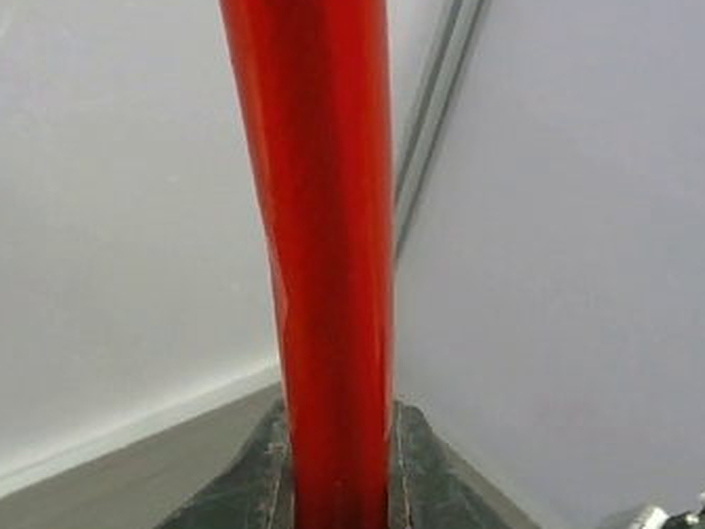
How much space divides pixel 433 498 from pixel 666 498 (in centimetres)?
72.8

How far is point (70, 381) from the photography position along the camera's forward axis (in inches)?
27.14

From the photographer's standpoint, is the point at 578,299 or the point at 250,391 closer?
the point at 578,299

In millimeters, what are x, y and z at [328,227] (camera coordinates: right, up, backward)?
(-2, 3, -79)

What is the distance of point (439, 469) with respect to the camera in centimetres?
10.8

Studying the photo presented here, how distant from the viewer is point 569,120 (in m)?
0.738

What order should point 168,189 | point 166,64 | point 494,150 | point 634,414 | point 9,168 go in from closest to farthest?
1. point 9,168
2. point 166,64
3. point 168,189
4. point 634,414
5. point 494,150

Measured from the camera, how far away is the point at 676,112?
673 mm

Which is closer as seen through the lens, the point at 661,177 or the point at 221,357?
the point at 661,177

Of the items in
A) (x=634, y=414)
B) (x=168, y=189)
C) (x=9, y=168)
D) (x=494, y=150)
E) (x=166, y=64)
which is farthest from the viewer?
(x=494, y=150)

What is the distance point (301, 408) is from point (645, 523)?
0.309m

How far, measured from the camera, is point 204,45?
1.995 feet

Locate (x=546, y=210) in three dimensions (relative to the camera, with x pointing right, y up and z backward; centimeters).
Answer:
(18.0, 4.9, -77.2)

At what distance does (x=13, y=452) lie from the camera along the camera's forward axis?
68.2 cm

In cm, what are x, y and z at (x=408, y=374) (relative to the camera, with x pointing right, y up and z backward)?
(6.3, -12.6, -93.4)

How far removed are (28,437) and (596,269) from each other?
520 mm

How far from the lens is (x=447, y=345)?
887 mm

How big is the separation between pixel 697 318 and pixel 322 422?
26.24 inches

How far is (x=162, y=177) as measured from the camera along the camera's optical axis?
0.646 meters

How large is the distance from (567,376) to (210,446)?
1.143ft

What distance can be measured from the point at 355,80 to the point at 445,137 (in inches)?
30.66

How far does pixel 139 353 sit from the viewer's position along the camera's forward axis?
0.731m

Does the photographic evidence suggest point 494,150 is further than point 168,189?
Yes
